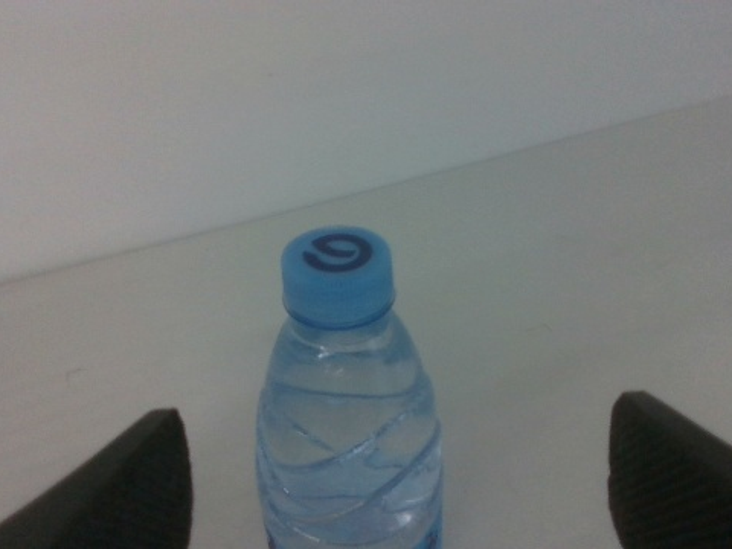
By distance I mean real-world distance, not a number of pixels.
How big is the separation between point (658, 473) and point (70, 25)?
16.73 inches

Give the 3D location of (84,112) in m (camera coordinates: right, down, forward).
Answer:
(-0.179, -0.103, 0.448)

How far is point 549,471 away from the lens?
12.89 inches

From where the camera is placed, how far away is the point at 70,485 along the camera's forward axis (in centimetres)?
9.0

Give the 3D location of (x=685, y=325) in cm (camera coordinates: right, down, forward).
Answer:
(19.4, 3.1, 41.4)

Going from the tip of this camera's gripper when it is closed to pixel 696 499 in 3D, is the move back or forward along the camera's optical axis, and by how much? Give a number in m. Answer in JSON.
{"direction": "back", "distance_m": 0.030}

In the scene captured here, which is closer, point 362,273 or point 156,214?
point 362,273

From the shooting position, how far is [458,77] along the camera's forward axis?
1.813 ft

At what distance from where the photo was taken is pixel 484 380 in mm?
382

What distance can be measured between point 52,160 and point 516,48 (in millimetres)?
359

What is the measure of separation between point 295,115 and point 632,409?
0.436 metres

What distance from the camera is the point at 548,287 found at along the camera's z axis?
0.454 meters

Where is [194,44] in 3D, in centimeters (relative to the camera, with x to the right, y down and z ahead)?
(-11.1, -14.9, 45.4)

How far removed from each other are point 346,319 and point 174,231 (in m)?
0.367

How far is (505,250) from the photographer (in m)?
0.494

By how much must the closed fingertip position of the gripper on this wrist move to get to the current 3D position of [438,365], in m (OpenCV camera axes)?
(0.034, 0.023, 0.276)

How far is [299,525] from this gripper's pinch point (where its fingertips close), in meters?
0.117

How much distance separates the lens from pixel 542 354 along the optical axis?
399mm

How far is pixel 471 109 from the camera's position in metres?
0.574

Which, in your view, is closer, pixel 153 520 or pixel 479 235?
pixel 153 520

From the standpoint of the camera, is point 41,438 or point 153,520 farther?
point 41,438

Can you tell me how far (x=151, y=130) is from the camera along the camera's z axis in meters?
0.472

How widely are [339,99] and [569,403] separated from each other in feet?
0.929

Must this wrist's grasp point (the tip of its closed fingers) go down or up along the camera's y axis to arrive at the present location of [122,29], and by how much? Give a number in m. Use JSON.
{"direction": "up", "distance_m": 0.179}

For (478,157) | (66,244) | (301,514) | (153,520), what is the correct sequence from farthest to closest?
(478,157) > (66,244) > (301,514) > (153,520)

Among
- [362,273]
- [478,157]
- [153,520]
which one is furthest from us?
[478,157]

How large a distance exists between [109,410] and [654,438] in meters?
0.335
